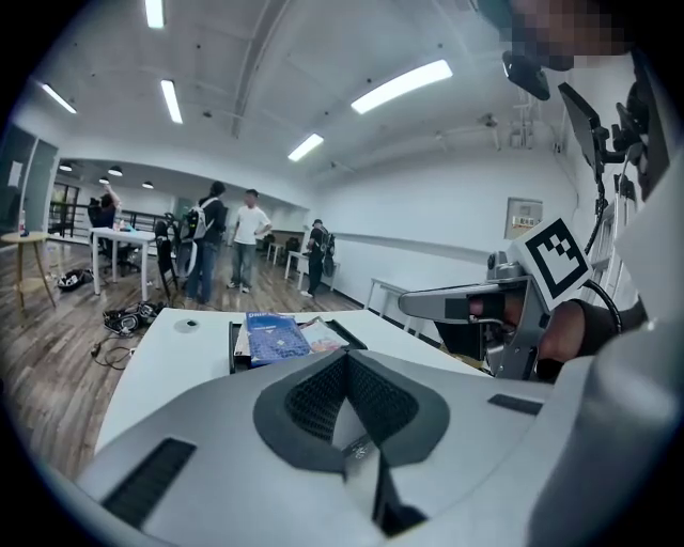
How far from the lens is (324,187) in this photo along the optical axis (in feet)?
14.65

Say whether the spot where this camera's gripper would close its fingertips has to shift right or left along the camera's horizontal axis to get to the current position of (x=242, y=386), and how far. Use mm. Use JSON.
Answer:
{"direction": "left", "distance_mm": 52}

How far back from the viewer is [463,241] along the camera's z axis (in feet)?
6.15

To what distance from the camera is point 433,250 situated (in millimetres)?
2215

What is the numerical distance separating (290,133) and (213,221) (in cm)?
268.6

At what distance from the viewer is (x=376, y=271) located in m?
2.97

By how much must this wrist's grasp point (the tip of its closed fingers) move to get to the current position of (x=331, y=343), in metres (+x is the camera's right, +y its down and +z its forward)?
(-0.030, 0.084, 0.185)

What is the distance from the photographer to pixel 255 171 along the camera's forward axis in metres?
3.46

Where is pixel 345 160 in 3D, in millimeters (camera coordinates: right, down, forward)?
(50, -2601, 3348)

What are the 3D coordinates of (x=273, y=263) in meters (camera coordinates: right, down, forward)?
(-2.488, -0.304, 5.443)

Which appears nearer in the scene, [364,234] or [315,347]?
[315,347]

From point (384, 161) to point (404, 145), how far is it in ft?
1.88

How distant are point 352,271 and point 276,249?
127.21 inches

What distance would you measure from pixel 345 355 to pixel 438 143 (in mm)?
3282

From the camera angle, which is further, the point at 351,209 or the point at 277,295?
the point at 351,209

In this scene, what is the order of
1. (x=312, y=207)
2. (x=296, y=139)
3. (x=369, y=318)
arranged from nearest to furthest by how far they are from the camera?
1. (x=369, y=318)
2. (x=296, y=139)
3. (x=312, y=207)

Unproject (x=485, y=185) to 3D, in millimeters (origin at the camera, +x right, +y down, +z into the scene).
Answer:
(1918, -1172, 1610)

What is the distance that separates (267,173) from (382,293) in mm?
4096

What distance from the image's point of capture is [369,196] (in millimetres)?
3185

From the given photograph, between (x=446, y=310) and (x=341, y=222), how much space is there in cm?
385.5

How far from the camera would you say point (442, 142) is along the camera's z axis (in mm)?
1784

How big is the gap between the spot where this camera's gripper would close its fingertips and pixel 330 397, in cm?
3.9

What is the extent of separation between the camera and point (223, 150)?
2791 mm

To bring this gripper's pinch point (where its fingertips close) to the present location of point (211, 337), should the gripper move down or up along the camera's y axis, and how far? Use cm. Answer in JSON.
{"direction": "down", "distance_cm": 10.0}

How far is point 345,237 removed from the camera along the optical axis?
12.013ft

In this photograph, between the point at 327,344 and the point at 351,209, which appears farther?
the point at 351,209

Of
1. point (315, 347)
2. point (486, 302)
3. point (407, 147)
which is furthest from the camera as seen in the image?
point (407, 147)
